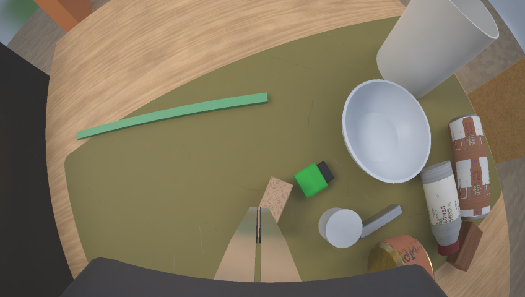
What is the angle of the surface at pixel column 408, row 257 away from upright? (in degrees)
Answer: 43
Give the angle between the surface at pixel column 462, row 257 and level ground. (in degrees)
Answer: 1
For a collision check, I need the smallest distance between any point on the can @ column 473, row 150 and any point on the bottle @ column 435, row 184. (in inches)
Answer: 0.4
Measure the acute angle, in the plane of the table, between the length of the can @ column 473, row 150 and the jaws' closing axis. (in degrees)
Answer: 88
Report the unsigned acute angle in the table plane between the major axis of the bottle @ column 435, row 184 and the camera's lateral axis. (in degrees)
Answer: 76
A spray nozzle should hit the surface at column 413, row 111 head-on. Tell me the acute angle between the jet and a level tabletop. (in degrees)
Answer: 23
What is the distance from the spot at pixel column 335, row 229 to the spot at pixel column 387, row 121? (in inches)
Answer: 5.7
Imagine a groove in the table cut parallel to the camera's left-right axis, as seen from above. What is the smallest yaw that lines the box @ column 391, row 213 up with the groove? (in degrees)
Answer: 23
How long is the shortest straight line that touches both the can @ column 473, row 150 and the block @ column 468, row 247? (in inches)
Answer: 0.3
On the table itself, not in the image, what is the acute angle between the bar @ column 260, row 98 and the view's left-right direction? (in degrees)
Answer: 7
